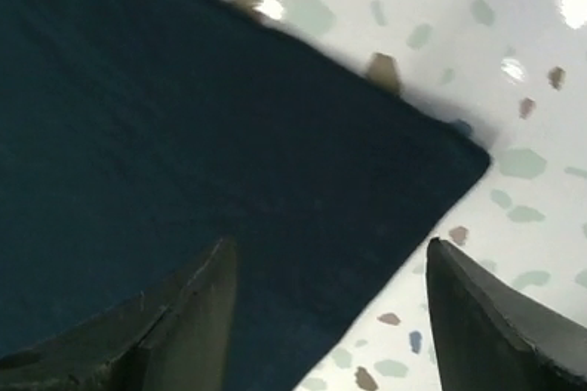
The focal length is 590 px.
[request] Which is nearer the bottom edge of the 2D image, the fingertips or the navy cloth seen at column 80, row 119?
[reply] The fingertips.
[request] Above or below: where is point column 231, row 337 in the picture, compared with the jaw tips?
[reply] Below.
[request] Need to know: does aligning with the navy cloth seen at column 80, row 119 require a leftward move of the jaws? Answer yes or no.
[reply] Yes.
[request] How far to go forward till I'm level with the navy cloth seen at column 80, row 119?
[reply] 129mm.
